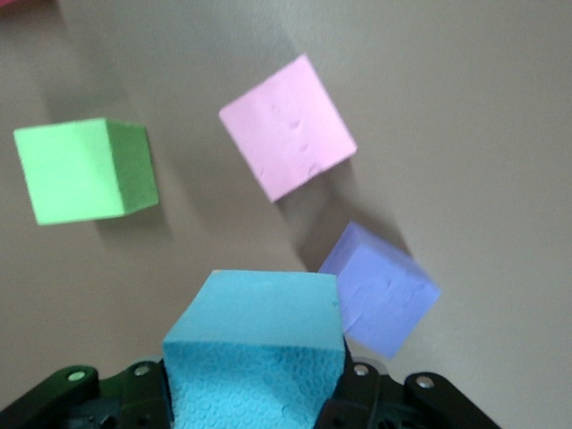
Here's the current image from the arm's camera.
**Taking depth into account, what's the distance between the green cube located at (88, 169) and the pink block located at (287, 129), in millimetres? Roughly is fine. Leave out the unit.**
126

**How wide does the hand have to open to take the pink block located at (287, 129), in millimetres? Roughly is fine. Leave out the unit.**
60

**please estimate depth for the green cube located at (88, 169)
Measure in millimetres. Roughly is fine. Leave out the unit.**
213

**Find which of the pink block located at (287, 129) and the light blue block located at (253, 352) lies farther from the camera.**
pink block

